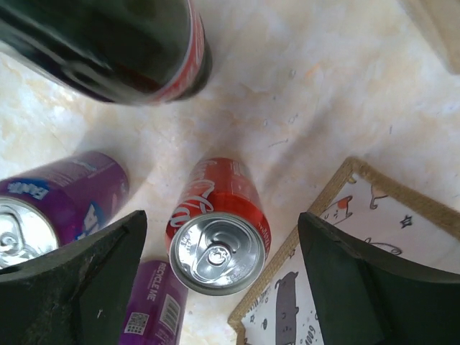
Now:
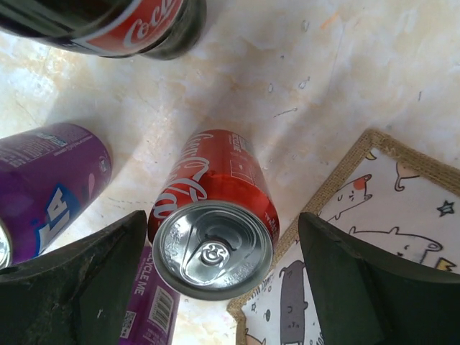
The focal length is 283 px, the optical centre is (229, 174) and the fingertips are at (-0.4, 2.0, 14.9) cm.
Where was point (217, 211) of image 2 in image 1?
[221, 221]
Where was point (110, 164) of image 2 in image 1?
[128, 187]
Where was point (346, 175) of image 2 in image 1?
[331, 197]
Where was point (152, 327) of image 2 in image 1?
[162, 328]
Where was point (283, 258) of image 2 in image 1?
[278, 272]
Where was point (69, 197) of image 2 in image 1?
[98, 212]
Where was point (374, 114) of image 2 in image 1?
[353, 145]
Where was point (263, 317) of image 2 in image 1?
[260, 326]
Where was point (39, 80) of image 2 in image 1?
[73, 116]
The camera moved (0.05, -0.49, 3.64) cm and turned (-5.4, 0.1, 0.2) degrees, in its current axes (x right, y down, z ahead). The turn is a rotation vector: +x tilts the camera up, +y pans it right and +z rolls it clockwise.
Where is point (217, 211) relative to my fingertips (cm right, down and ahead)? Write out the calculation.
Same point in image 1: (221, 221)
Lens distortion: small
Corrected for the turn = (221, 221) rotated by (5.4, -0.1, -0.2) degrees = (221, 194)
Parallax in y = 194 - 211 = -17 px
Pixels from centre = 194 - 174 = 20 px
Depth = (focal length * move down - pixels from centre * move ahead) / parallax = (283 * (-0.49) - 20 * 3.64) / (-17) = (-138.67 - 72.8) / (-17) = -211.47 / (-17) = 12.4 cm
Right of the camera = (x - centre x) * depth / focal length = (217 - 229) * 12.4 / 283 = -0.5 cm
Down from the camera = (y - centre y) * depth / focal length = (211 - 174) * 12.4 / 283 = 1.6 cm
From the fingertips = (right, down, depth) - fingertips = (-0.5, 1.6, 12.4) - (-0.4, 2.0, 14.9) = (-0.1, -0.4, -2.5) cm
Would closing now pinch that exact spot? no
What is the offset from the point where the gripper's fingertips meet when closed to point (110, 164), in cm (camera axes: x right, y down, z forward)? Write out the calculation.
Same point in image 1: (128, 187)
Lens distortion: small, but the parallax is too slight for a reliable depth
Estimated depth ≈ 22.3 cm
Right of the camera = (x - centre x) * depth / focal length = (110 - 229) * 22.3 / 283 = -9.4 cm
Down from the camera = (y - centre y) * depth / focal length = (164 - 174) * 22.3 / 283 = -0.8 cm
From the fingertips = (right, down, depth) - fingertips = (-9.4, -0.8, 22.3) - (-0.4, 2.0, 14.9) = (-9.0, -2.8, 7.4) cm
Would closing now pinch that exact spot? no
